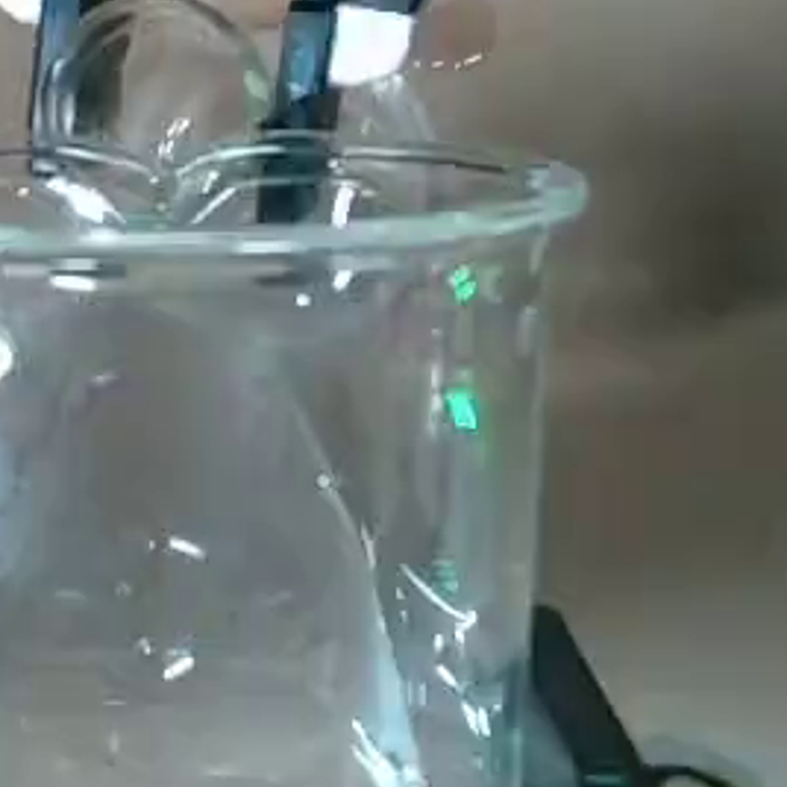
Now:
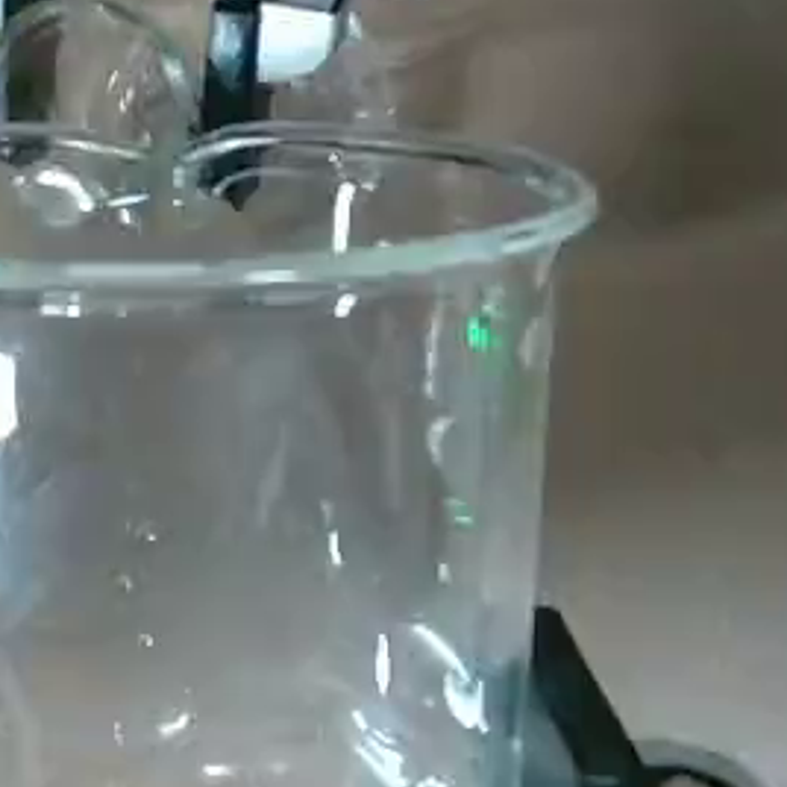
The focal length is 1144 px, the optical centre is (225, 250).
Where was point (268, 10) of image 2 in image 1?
[345, 10]
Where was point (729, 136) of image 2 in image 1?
[775, 226]
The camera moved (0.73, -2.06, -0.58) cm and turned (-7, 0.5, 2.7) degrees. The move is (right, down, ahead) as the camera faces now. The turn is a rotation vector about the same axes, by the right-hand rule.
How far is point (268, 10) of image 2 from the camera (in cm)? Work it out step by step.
In image 1: (345, 10)
Lens distortion: small
With the camera's turn undone = (345, 10) rotated by (7, -0.5, -2.7) degrees = (324, -146)
Disparity in y = -146 - 10 = -156 px
Pixels from centre = -146 - 250 = -396 px
Depth = (focal length * move down - pixels from centre * move ahead) / disparity = (1144 * (-2.06) - (-396) * (-0.58)) / (-156) = (-2356.64 - 229.68) / (-156) = -2586.32 / (-156) = 16.6 cm
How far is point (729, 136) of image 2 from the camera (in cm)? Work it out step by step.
In image 1: (775, 226)
Lens distortion: small
With the camera's turn undone = (775, 226) rotated by (7, -0.5, -2.7) degrees = (764, 60)
Disparity in y = 60 - 136 = -76 px
Pixels from centre = 60 - 250 = -190 px
Depth = (focal length * move down - pixels from centre * move ahead) / disparity = (1144 * (-2.06) - (-190) * (-0.58)) / (-76) = (-2356.64 - 110.2) / (-76) = -2466.84 / (-76) = 32.5 cm
